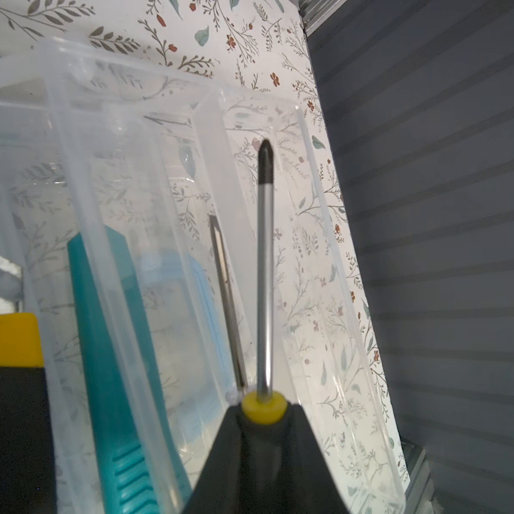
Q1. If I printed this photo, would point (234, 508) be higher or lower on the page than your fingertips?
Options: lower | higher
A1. lower

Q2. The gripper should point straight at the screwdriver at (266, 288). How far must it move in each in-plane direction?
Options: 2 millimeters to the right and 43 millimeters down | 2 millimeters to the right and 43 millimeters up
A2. 2 millimeters to the right and 43 millimeters up

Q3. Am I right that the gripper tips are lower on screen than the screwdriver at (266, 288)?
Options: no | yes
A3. yes

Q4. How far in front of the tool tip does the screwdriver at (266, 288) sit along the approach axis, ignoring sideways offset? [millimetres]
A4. 9 millimeters

